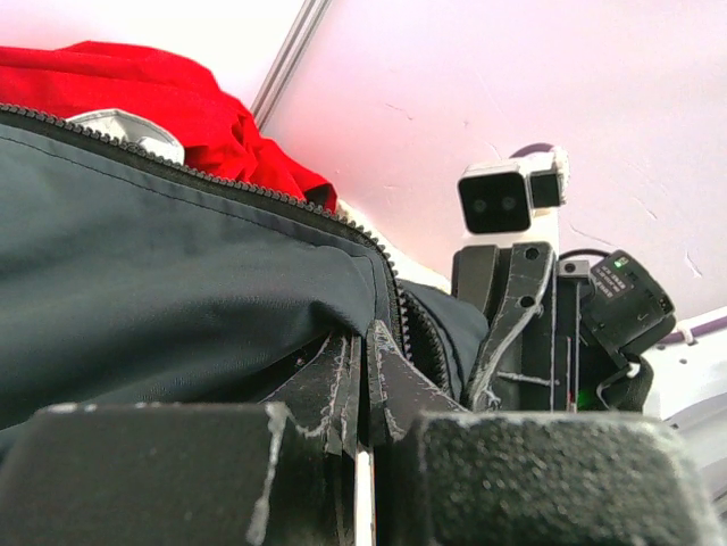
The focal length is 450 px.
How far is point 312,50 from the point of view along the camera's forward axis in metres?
0.826

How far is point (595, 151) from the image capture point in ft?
2.068

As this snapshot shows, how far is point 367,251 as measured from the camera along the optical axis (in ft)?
0.556

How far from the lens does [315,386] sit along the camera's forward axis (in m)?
0.089

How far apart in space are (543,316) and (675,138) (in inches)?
19.81

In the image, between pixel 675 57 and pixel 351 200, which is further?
pixel 351 200

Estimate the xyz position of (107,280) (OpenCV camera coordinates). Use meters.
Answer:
(-0.092, 0.001, 0.158)

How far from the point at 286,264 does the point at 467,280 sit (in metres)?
0.135

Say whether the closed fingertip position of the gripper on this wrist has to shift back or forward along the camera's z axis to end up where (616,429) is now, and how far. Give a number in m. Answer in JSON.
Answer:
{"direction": "back", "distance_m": 0.117}

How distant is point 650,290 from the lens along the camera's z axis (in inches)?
11.49

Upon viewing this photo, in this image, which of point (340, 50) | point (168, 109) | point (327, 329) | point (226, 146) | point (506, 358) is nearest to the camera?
point (327, 329)

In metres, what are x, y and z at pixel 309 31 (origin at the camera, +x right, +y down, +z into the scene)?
(-0.101, -0.456, 0.820)

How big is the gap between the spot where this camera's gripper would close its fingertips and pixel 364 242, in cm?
3.9

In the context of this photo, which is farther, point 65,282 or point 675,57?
point 675,57

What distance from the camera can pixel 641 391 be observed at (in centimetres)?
32.1

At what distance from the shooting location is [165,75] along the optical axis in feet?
1.765

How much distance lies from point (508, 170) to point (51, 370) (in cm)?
24.2

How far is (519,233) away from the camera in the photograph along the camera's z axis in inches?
11.04

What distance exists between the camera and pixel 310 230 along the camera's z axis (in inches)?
6.88

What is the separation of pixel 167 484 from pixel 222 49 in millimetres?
825

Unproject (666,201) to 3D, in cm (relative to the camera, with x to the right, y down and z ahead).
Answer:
(41.0, -10.2, 59.8)

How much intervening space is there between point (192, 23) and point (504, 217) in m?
0.607

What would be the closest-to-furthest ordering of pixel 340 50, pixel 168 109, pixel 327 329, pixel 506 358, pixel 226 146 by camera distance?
pixel 327 329, pixel 506 358, pixel 168 109, pixel 226 146, pixel 340 50

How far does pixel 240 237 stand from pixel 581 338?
0.254 metres

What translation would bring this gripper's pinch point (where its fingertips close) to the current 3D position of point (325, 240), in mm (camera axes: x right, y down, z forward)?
(-15, -32, 25)

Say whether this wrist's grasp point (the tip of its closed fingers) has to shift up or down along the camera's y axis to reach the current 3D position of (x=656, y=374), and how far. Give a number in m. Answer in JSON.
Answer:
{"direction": "down", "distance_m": 0.055}
